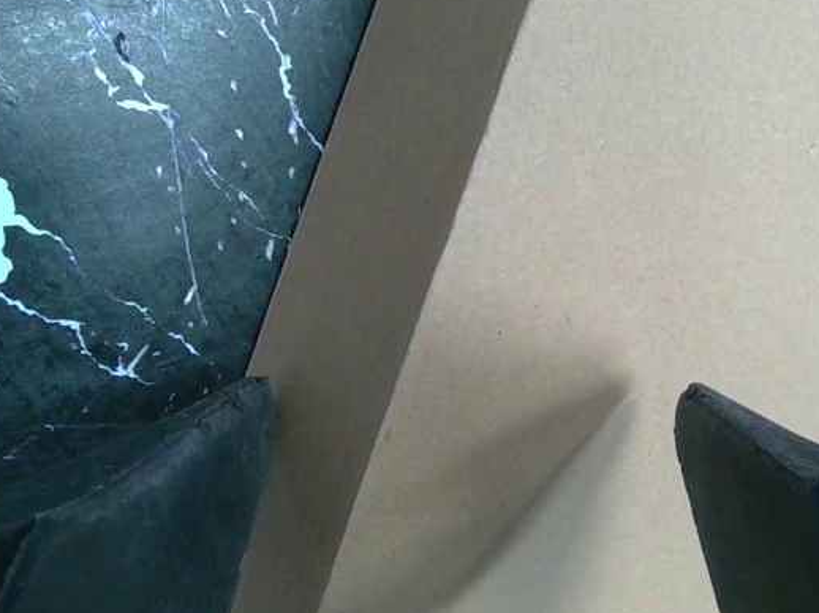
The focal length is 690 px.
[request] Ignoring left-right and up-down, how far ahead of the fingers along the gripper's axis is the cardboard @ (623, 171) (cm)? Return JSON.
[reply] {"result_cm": 3.4}
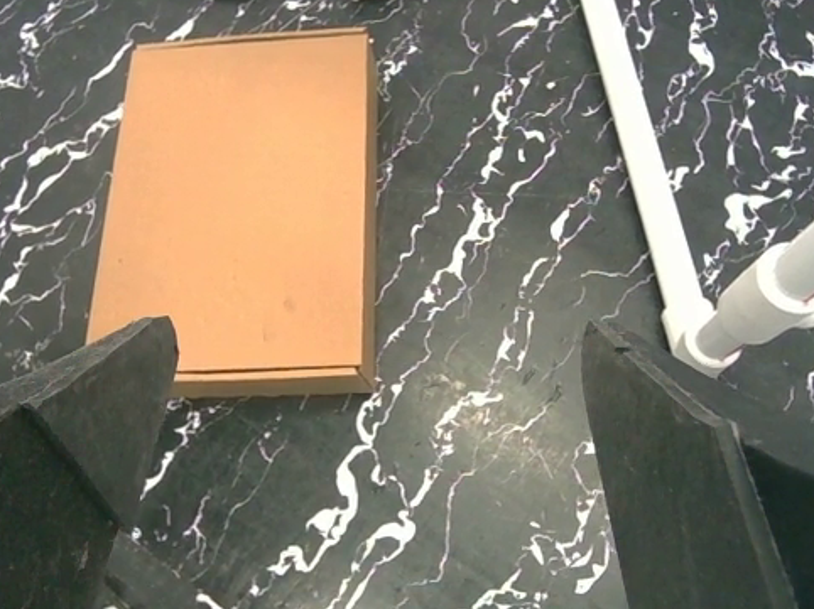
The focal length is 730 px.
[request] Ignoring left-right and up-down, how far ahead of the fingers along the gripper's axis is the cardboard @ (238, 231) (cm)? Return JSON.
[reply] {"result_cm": 24.4}
